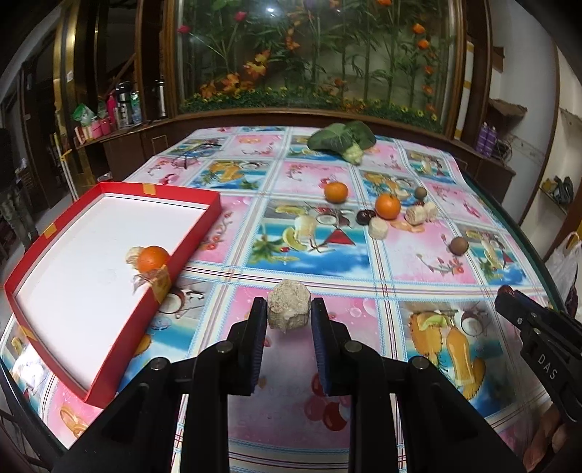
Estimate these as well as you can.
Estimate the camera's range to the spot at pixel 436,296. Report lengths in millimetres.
185 mm
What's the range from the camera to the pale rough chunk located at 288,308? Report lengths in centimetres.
11.3 cm
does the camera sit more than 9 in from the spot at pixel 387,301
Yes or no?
no
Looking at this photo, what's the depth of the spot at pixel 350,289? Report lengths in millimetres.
193 mm
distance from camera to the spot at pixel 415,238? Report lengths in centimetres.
25.0 cm
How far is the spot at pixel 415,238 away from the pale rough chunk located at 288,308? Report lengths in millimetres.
214 mm
